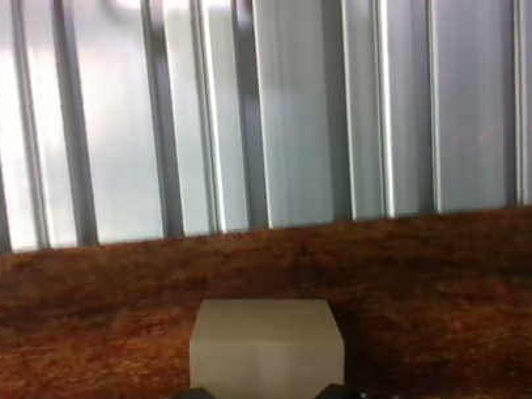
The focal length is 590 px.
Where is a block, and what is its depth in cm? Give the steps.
Pixel: (266, 344)
Edge pixels: (190, 358), (343, 358)
Size in pixels = 343 - 190 = 153 px
Physical size: about 4.9 cm
Distance from the camera = focal length * physical size / size in pixels = 590 * 4.9 / 153 = 18.9 cm
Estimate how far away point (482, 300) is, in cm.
28.2
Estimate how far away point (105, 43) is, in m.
0.27
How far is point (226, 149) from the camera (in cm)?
27.4
